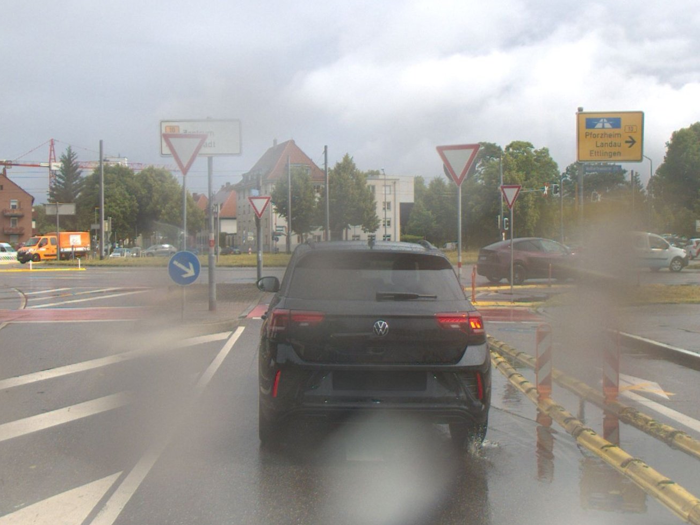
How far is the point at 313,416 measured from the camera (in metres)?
6.09

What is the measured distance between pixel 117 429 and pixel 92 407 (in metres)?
1.07

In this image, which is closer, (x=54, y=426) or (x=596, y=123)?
(x=54, y=426)

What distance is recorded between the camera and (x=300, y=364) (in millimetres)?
6107

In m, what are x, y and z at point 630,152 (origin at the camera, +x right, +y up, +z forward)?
(6.39, 2.38, 19.94)

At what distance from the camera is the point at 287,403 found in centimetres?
602

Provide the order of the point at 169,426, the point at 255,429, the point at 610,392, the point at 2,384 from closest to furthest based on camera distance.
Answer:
the point at 255,429 → the point at 169,426 → the point at 610,392 → the point at 2,384

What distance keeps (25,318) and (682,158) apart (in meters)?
15.1

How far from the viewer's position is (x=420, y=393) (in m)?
6.21

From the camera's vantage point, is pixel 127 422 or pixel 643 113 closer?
pixel 127 422

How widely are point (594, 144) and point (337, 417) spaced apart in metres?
15.4

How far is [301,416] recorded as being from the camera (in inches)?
239

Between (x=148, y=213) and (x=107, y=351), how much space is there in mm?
3349

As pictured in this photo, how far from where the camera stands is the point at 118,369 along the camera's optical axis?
10.5 metres

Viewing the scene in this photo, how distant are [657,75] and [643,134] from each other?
128cm

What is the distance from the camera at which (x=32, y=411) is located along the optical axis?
319 inches

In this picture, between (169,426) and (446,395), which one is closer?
(446,395)

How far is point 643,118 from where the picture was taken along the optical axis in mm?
19864

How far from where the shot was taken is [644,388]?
9.58 metres

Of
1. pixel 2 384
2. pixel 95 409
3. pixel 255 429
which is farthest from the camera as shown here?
pixel 2 384

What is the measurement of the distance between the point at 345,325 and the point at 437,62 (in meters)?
10.3

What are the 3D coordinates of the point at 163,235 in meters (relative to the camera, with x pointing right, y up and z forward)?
(-3.33, 0.47, 15.32)

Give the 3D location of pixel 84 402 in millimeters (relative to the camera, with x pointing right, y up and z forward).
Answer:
(-2629, -1315, 8526)
